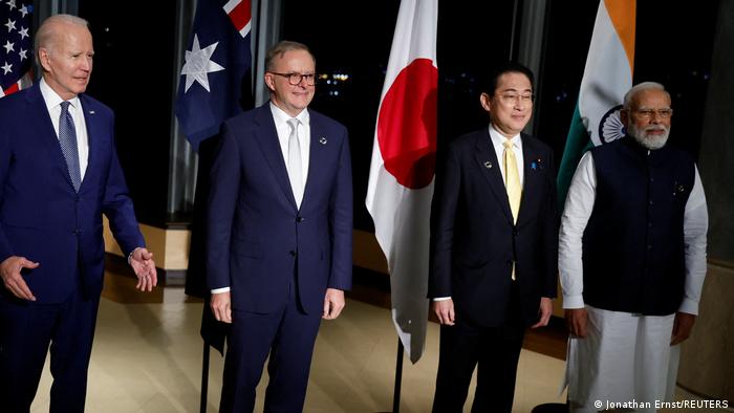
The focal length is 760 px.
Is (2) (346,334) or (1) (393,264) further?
(2) (346,334)

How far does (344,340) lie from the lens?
4.92 metres

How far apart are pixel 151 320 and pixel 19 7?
2.72m

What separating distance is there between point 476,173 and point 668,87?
332cm

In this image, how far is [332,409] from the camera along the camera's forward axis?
3.64 meters

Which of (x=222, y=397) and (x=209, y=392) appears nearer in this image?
(x=222, y=397)

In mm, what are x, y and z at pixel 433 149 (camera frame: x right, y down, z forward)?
(280, -241, 3207)

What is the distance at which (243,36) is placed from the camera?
11.7ft

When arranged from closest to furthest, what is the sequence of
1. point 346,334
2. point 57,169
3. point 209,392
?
1. point 57,169
2. point 209,392
3. point 346,334

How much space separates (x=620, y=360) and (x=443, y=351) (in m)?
0.68

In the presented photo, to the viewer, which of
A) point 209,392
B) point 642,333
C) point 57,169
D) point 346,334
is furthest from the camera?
point 346,334

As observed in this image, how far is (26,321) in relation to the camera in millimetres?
2408

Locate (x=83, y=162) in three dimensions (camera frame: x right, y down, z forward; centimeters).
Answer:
(-92, -14, 247)

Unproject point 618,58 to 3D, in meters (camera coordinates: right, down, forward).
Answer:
(1.13, -0.67, 3.42)

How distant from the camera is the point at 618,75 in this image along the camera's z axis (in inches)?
134

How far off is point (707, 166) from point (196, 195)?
199 centimetres

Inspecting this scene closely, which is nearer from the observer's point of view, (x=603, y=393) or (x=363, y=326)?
(x=603, y=393)

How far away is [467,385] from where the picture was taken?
2.77 metres

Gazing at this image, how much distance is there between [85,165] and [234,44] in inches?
52.3

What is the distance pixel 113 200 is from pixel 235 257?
0.48 metres

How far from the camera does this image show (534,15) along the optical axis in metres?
5.23

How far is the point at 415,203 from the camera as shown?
319cm

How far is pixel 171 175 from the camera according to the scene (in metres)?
6.81
